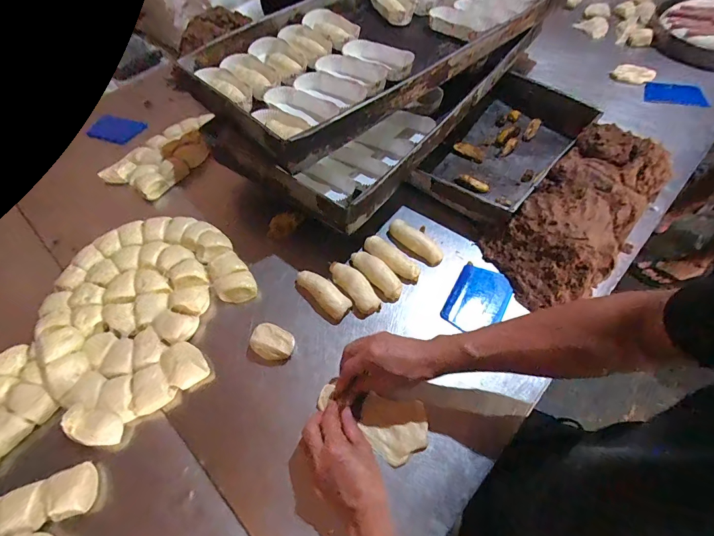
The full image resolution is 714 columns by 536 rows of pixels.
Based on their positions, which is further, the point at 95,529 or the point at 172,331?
the point at 172,331

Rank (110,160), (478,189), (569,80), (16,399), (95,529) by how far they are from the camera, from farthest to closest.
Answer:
(569,80) → (110,160) → (478,189) → (16,399) → (95,529)

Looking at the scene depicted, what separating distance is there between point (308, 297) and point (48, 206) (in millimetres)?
600

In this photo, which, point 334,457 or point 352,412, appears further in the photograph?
point 352,412

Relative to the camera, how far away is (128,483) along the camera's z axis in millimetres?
478

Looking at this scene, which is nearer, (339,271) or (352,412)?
(352,412)

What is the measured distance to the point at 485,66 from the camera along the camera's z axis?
30.87 inches

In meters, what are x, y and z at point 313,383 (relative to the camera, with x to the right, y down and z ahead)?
(-0.063, 0.166, 0.534)

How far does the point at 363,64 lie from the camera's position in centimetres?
71.3

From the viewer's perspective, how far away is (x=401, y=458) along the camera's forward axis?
18.60 inches

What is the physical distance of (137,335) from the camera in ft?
1.849

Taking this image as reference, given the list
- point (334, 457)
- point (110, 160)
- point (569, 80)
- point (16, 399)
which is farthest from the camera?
point (569, 80)

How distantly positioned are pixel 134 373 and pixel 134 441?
9.0 cm

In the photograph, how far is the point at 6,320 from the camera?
0.652 metres

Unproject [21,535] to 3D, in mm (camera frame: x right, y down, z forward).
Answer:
(-386, 307, 425)

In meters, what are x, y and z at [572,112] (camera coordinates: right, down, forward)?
(0.463, -0.333, 0.794)

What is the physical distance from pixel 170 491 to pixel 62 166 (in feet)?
2.391

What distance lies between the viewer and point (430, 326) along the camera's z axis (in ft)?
1.881

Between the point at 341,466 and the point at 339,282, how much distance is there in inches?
11.17

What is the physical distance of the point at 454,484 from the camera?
0.460m

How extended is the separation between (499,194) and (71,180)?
2.889 ft

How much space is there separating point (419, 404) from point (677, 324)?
298 mm

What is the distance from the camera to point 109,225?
74.4 centimetres
